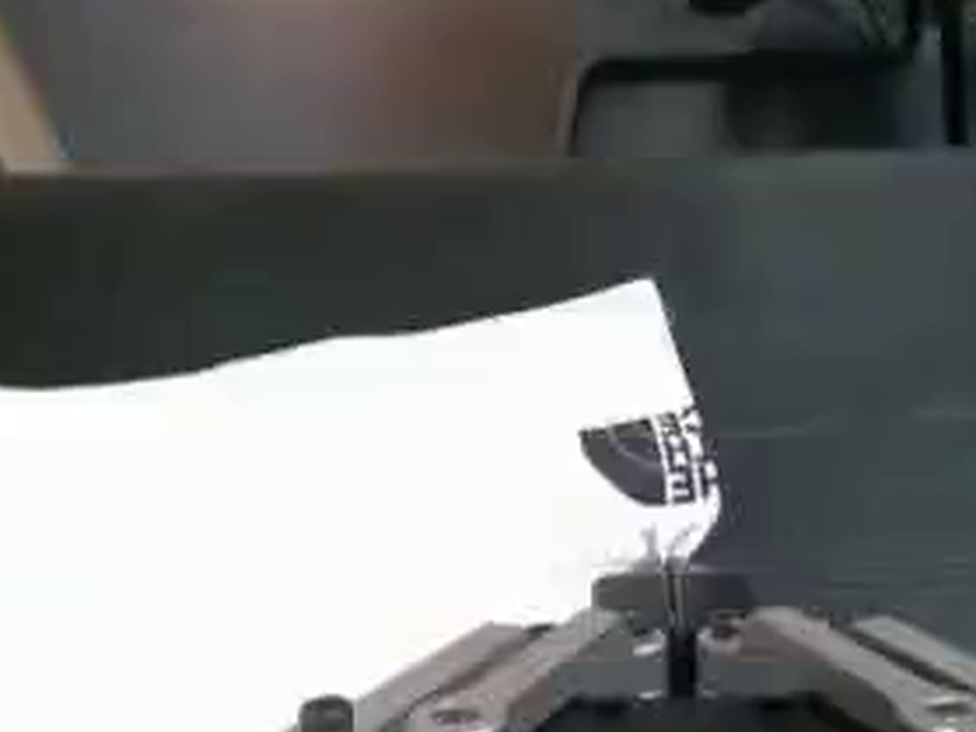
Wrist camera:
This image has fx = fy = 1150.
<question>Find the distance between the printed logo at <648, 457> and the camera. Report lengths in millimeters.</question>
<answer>Roughly 247 millimeters from the viewpoint.</answer>
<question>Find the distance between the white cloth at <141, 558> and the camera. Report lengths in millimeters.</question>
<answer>Roughly 236 millimeters from the viewpoint.</answer>
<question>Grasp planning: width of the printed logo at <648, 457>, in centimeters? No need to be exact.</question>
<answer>Approximately 2 centimeters.</answer>
